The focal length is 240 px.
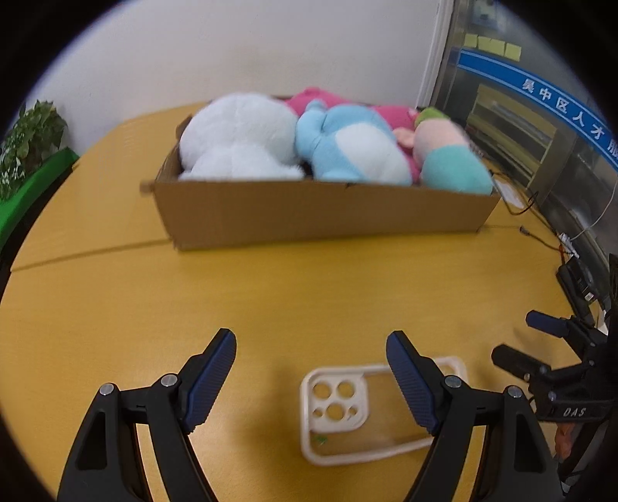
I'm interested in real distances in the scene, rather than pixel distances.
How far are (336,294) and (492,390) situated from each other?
0.199m

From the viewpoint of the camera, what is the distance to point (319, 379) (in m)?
0.165

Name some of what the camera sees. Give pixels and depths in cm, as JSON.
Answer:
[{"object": "yellow table", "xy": [270, 293], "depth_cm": 21.5}]

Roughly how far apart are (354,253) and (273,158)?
13.5 centimetres

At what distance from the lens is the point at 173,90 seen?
0.599 meters

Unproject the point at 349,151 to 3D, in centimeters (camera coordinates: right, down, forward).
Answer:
(4.1, -12.0, 22.5)

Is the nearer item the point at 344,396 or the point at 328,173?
the point at 344,396

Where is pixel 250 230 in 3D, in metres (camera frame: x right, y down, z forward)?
(-0.055, -0.034, 0.213)

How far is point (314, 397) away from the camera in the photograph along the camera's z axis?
0.156 metres

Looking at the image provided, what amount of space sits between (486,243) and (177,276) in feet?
1.437

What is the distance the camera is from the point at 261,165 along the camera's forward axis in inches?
8.36

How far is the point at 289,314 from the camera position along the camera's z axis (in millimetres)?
203

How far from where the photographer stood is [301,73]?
681mm

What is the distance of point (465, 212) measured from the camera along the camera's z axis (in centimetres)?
25.8

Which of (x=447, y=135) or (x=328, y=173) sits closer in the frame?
(x=328, y=173)

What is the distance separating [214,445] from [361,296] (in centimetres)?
18.4

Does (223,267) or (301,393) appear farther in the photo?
(223,267)

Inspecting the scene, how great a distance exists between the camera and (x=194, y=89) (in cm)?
62.8
